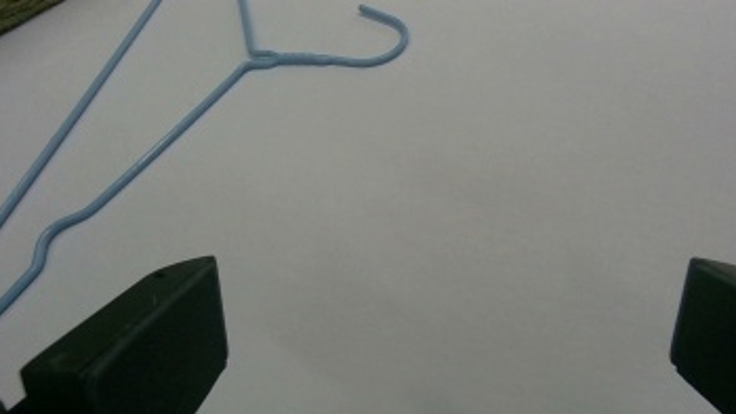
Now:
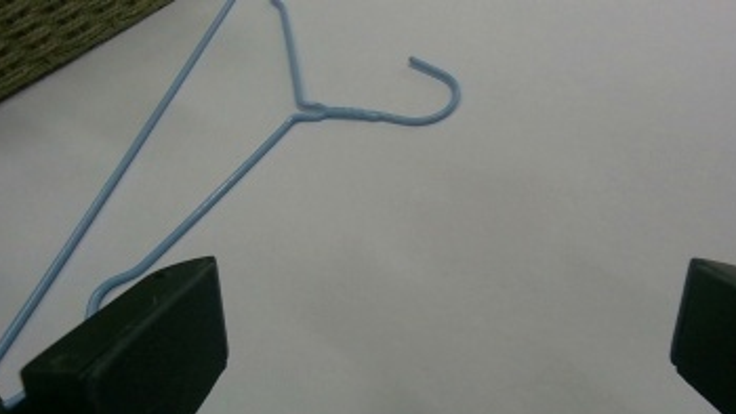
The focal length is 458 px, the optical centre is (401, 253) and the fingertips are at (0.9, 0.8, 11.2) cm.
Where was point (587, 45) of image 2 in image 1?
out of view
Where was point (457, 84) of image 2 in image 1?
[406, 27]
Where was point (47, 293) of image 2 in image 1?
out of view
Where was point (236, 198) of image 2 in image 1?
[187, 143]
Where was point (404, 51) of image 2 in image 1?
[355, 2]
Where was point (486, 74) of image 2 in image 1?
[436, 17]
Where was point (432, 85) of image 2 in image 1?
[381, 29]
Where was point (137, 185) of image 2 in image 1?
[87, 137]
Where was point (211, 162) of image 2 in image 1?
[161, 112]
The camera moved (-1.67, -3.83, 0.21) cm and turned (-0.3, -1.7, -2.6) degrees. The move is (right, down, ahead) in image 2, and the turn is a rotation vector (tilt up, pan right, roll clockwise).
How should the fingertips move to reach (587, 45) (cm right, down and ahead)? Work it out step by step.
Same point in image 1: out of view, so can't triangulate
Depth by eye ≈ 29.0 cm
Right of the camera ≈ 11.9 cm
Down from the camera ≈ -13.3 cm
Offset = (right, down, depth) - fingertips = (11.9, -13.3, 29.0) - (0.9, 0.8, 11.2) = (11.0, -14.1, 17.8) cm
Between the fingers? no
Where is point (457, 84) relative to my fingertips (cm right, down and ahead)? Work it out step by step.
Same point in image 1: (406, 27)
Lens distortion: small
Corrected for the turn = (406, 27) rotated by (0.3, 1.7, 2.6) degrees = (430, 25)
Shift in y = 25 - 84 = -59 px
Pixels from centre = 25 - 253 = -228 px
Depth = (focal length × move down - pixels from centre × move ahead) / shift = (458 × (-3.83) - (-228) × 0.21) / (-59) = (-1754.14 - (-47.88)) / (-59) = -1706.26 / (-59) = 28.9 cm
Right of the camera = (x - centre x) × depth / focal length = (457 - 401) × 28.9 / 458 = 3.5 cm
Down from the camera = (y - centre y) × depth / focal length = (84 - 253) × 28.9 / 458 = -10.7 cm
Offset = (right, down, depth) - fingertips = (3.5, -10.7, 28.9) - (0.9, 0.8, 11.2) = (2.6, -11.5, 17.7) cm
Between the fingers? no
